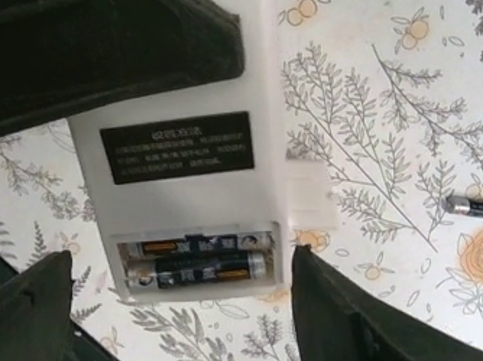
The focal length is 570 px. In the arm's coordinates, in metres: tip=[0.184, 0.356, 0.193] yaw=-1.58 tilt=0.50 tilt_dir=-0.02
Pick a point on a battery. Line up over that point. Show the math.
Battery: at (168, 272)
Going straight down, the gripper lands at: (182, 243)
Gap right in the image ≈ -0.004 m
Gap up in the image ≈ -0.012 m
Image right, in the arm's axes = (cos(yaw), sin(yaw)) = (cos(-1.58), sin(-1.58)) = (-0.009, -1.000)
Image up, in the arm's axes = (-sin(yaw), cos(yaw)) = (1.000, -0.009)
Move = gap right × image right + gap up × image up = -0.004 × (-0.009, -1.000) + (-0.012) × (1.000, -0.009) = (-0.012, 0.004) m
New position = tip + move = (0.184, 0.356) + (-0.012, 0.004) = (0.172, 0.360) m
Length of the move = √((-0.012)² + 0.004²) = 0.013 m
Lined up to begin with (within 0.02 m)? 0.013 < 0.02, so yes
